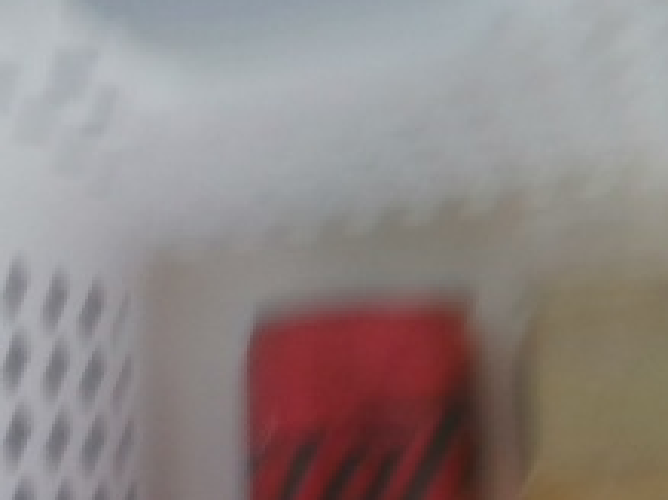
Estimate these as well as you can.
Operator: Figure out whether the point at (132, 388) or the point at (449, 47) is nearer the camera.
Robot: point at (449, 47)
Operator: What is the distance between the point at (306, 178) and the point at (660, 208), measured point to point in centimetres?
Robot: 9.3
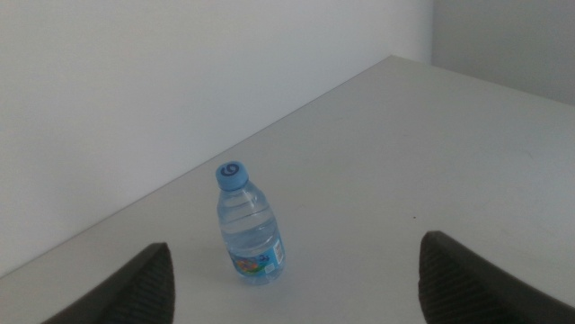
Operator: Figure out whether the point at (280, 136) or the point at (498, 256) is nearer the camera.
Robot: point at (498, 256)
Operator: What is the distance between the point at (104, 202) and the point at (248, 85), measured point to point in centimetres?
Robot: 30.4
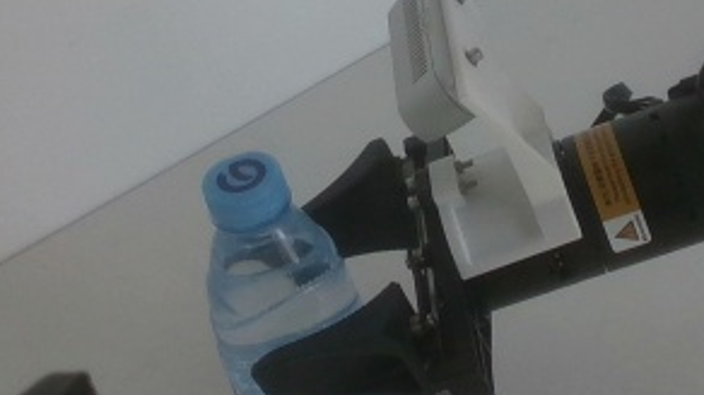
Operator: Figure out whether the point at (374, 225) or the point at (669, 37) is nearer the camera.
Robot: point at (374, 225)
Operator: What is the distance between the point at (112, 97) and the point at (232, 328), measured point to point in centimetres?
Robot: 27.5
